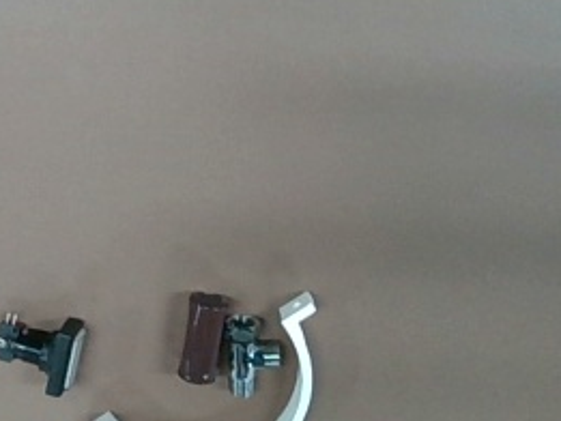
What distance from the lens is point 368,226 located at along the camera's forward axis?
24.33 inches

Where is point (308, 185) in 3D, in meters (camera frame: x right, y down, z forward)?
(0.018, -0.018, 0.603)

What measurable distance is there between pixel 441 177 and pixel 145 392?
0.881 feet

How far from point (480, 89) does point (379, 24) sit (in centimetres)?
8.5

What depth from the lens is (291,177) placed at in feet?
1.968

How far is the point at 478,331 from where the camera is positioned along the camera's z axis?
65.3 cm

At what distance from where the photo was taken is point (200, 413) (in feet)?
2.093

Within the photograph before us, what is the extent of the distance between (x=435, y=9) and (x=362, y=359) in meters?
0.259

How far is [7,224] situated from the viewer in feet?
1.894

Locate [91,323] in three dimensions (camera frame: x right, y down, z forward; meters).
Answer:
(-0.140, 0.084, 0.606)

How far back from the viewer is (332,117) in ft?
1.945

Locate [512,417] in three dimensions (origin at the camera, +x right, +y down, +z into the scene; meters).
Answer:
(0.174, 0.158, 0.678)

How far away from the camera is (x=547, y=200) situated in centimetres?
63.3

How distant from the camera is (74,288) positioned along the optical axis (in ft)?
1.959

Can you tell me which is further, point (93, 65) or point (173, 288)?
point (173, 288)

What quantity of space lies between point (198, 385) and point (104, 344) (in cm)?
7.8

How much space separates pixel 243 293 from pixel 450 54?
22.0cm

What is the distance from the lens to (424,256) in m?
0.631

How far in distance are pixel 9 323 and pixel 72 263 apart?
64 millimetres
